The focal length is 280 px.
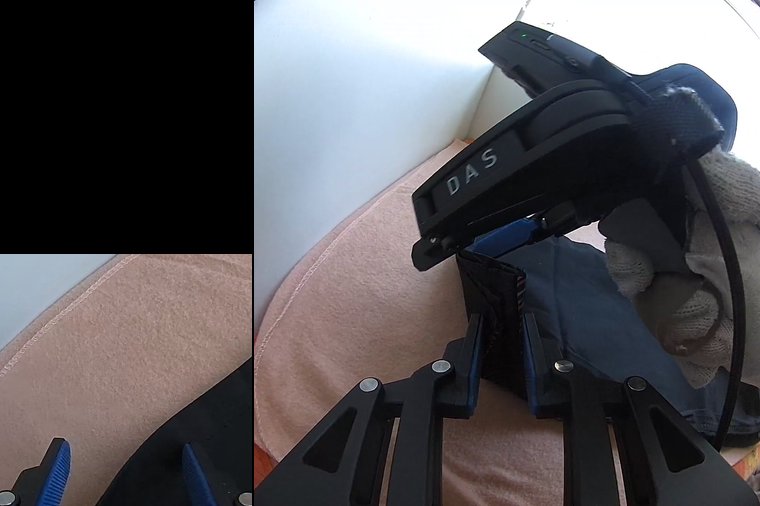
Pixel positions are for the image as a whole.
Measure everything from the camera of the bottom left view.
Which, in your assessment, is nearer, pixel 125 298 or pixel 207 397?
pixel 207 397

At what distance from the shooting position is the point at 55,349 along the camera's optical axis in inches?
6.83

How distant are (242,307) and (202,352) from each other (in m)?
0.036

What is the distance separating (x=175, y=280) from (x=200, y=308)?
0.025 meters

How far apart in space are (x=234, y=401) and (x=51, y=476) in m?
0.093

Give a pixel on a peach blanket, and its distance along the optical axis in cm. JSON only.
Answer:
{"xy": [211, 282], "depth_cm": 15.1}

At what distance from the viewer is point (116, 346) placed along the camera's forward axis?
0.161 meters

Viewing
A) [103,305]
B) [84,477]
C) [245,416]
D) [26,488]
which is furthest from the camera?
[103,305]

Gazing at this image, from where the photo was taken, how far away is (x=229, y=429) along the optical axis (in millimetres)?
128

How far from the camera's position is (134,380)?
0.153m

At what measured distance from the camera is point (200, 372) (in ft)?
0.469

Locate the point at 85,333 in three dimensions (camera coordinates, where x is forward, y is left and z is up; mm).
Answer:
(169, 25, 29)

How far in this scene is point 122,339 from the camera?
0.527ft

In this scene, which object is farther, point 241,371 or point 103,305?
point 103,305

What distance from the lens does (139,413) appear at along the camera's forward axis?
0.148 meters

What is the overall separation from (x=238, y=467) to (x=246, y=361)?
54mm

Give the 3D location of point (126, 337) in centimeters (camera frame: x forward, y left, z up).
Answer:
(16.0, 0.0, 2.5)

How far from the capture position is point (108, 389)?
157 mm
